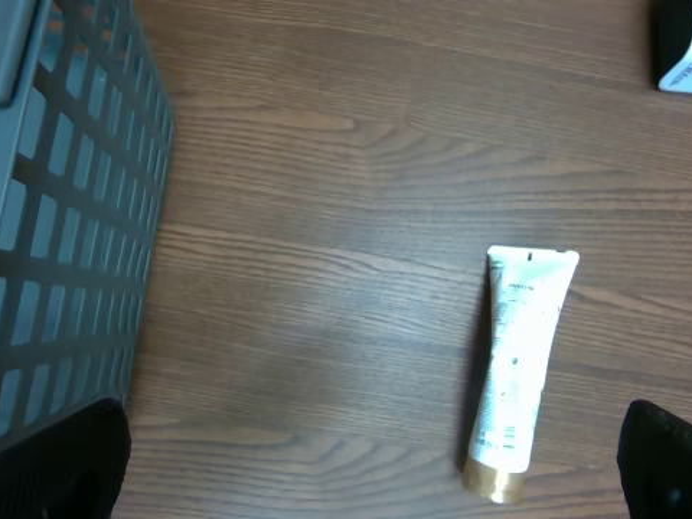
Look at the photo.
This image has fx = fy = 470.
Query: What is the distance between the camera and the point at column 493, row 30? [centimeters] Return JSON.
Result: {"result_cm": 45.5}
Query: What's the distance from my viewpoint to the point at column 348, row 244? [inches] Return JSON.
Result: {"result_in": 16.5}
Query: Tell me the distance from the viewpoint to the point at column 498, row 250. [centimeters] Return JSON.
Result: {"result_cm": 42.3}
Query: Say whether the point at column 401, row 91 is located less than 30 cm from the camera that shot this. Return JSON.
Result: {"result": false}
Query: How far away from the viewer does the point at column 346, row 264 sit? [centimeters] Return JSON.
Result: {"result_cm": 41.8}
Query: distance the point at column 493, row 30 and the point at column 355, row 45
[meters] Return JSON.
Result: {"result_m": 0.140}
